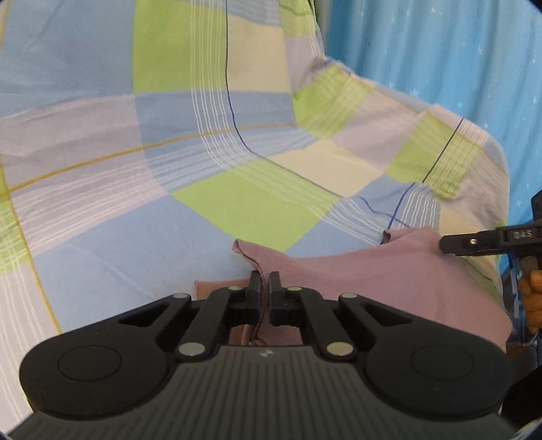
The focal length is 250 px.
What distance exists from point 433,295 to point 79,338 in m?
0.252

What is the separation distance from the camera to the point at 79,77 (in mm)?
179

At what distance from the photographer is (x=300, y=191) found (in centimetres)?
33.4

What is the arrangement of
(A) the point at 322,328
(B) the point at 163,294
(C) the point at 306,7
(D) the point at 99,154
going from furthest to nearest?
(C) the point at 306,7 > (D) the point at 99,154 > (B) the point at 163,294 > (A) the point at 322,328

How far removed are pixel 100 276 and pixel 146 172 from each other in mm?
151

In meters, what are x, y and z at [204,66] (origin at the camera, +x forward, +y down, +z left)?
(0.328, -0.229, 0.097)

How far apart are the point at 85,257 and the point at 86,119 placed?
5.75 inches

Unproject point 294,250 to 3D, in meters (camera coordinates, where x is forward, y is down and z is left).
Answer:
(0.238, 0.033, -0.026)

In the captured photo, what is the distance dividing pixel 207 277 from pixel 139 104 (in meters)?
0.226

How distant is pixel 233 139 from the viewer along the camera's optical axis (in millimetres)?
398

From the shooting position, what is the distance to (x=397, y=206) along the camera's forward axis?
34.1 cm

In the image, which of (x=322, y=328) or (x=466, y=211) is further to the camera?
(x=466, y=211)

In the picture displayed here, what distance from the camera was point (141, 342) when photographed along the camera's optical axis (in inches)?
2.25

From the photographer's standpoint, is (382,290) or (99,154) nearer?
(382,290)

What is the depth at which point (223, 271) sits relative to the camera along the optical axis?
0.202 m

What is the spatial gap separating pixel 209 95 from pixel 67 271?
31.5cm

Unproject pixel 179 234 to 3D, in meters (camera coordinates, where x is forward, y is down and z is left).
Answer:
(0.228, 0.017, 0.083)

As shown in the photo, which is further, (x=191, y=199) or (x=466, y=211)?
(x=466, y=211)

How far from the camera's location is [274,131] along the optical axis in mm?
469

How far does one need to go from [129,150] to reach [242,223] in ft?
0.536

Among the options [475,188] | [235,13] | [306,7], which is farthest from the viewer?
[306,7]

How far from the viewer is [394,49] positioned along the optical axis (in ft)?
1.708

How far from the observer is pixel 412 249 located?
229 mm
